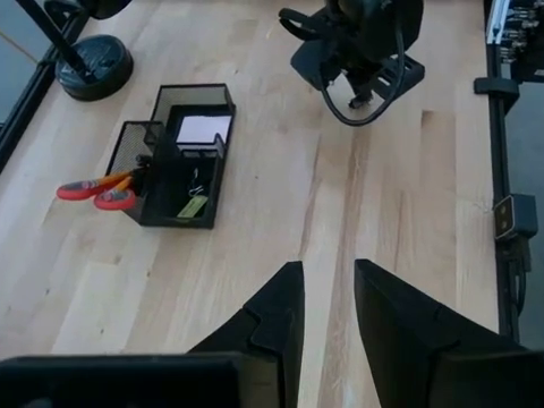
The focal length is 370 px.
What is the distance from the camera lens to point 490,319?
38.7cm

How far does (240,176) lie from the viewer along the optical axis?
0.525 metres

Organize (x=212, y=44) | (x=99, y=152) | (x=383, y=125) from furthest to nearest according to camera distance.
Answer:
(x=212, y=44) → (x=99, y=152) → (x=383, y=125)

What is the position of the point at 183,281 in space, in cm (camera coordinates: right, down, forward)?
(-11.2, 9.9, 47.1)

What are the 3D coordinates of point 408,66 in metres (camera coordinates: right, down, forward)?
(0.153, -0.154, 0.401)

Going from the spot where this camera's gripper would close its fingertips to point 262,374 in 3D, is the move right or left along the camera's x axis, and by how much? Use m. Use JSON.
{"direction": "left", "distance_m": 0.017}

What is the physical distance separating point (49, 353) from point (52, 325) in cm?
3.3

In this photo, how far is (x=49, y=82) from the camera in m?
0.672

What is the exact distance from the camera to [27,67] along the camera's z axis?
2.134m

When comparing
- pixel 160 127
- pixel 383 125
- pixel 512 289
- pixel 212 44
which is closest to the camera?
pixel 512 289

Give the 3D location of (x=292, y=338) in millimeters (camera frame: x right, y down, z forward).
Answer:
(4, 26, 69)

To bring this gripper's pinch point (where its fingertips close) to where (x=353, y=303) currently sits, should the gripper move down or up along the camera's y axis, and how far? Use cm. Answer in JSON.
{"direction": "down", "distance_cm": 9.6}

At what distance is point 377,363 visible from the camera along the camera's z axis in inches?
3.26

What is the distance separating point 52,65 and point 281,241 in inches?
21.34

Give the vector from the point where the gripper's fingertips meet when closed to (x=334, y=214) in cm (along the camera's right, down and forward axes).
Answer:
(6.6, -0.6, 36.6)

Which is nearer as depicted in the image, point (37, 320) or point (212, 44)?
point (37, 320)

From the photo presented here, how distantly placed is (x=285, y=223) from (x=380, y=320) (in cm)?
40.2

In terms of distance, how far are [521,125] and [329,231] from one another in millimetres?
1410

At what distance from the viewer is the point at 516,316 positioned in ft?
1.256

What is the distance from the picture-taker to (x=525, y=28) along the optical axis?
2.125 feet

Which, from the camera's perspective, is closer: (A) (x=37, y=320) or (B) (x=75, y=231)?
(A) (x=37, y=320)

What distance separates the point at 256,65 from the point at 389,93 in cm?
28.4

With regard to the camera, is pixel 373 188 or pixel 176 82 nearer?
pixel 373 188

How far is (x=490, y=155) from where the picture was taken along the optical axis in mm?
472

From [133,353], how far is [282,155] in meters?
0.318

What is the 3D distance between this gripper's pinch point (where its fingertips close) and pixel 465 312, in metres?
0.364

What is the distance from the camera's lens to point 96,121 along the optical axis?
617 millimetres
